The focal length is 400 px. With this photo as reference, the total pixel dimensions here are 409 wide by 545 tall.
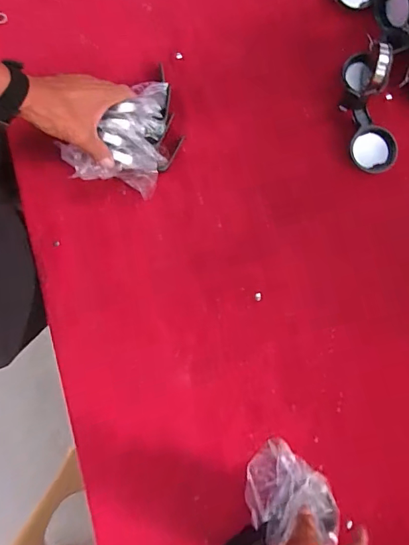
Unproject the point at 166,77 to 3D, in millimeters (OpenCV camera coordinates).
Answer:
(-65, -321, 619)

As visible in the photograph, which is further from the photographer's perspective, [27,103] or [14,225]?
[14,225]

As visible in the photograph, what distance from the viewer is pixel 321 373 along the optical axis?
63.7cm

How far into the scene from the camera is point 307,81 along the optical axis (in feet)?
1.857

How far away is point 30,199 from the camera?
0.624 m

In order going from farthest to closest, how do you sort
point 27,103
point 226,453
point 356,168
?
point 226,453 > point 356,168 > point 27,103

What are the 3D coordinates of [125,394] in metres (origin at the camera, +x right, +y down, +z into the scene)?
(-0.106, 0.160, 0.662)

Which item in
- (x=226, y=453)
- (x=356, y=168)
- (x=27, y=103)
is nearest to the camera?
(x=27, y=103)

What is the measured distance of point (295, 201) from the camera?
0.600 metres

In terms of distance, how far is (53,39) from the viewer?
0.635 meters

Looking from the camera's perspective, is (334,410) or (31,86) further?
(334,410)

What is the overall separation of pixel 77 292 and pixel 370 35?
0.613m

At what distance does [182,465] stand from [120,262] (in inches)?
11.73

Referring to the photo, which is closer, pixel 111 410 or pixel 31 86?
pixel 31 86

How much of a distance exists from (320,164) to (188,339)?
33.1 cm

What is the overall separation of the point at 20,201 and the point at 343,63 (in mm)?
540

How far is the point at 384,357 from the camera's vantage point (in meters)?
0.635

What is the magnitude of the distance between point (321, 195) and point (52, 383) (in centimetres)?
138.2

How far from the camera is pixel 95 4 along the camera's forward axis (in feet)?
2.033

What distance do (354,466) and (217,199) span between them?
429 mm

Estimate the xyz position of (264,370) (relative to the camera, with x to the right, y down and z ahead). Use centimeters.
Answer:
(9.3, 13.4, 64.4)

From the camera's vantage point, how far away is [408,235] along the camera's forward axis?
24.44 inches

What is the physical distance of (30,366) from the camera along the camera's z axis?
1.694 meters
